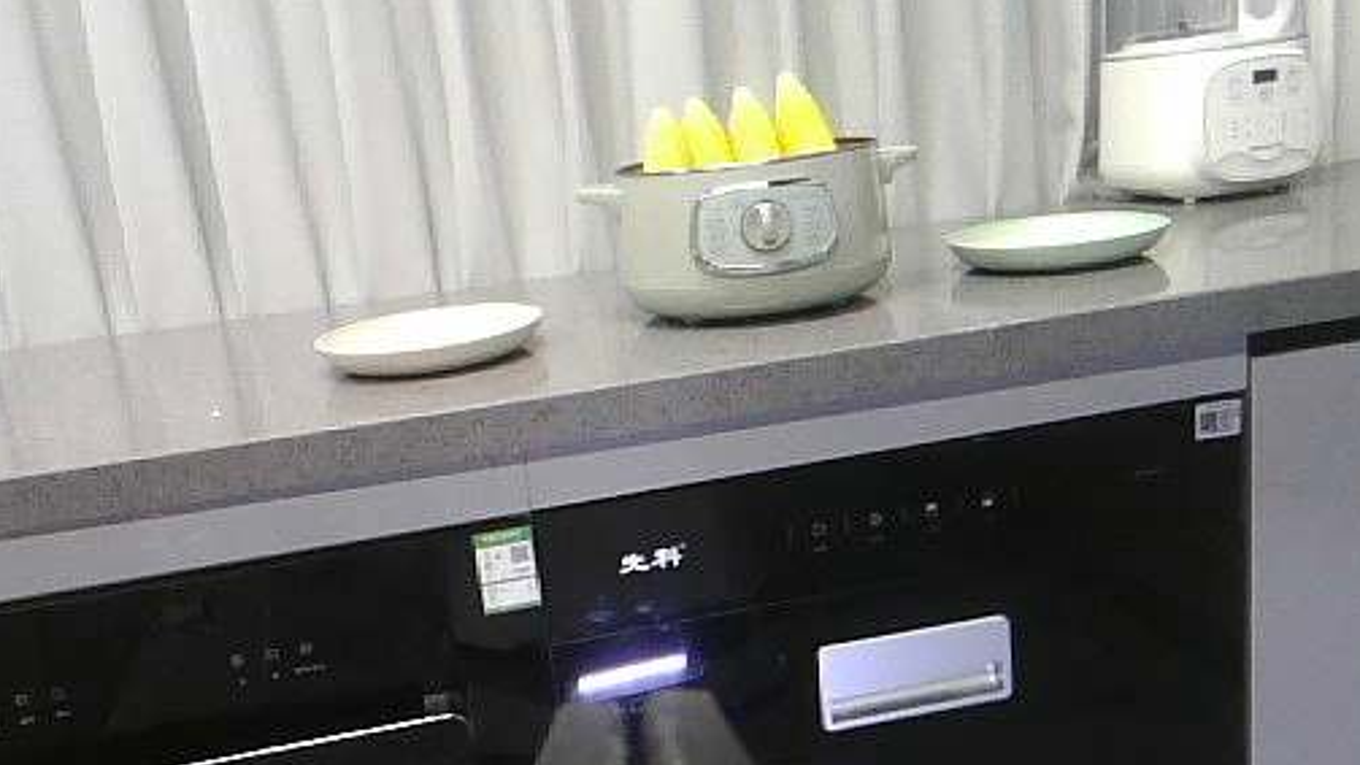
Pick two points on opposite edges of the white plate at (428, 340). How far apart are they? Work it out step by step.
Physical size ≈ 17.4 cm
Endpoints: (326, 354), (535, 326)
Apparent size = √((535 − 326)² + (354 − 326)²) = 211 px
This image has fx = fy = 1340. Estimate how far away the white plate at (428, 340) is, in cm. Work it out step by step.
Depth = focal length × physical size / apparent size = 1340 × 17.4 / 211 = 110.5 cm
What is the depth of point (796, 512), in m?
1.054
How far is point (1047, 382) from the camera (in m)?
1.059
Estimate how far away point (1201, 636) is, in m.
1.149
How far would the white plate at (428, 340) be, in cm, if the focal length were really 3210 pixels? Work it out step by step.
Depth = focal length × physical size / apparent size = 3210 × 17.4 / 211 = 264.7 cm
